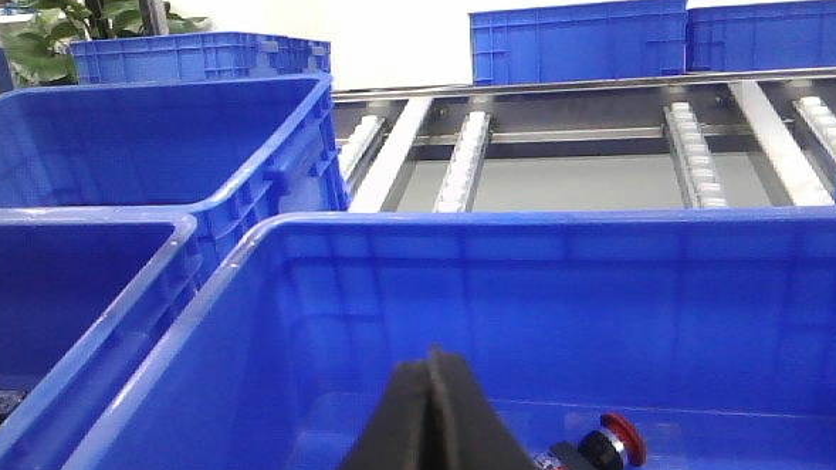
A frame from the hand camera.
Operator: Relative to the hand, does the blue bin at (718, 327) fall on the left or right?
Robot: Right
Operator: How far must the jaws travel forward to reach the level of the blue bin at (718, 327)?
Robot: Approximately 313 mm
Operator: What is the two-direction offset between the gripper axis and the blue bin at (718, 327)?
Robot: Right: 194 mm / down: 158 mm
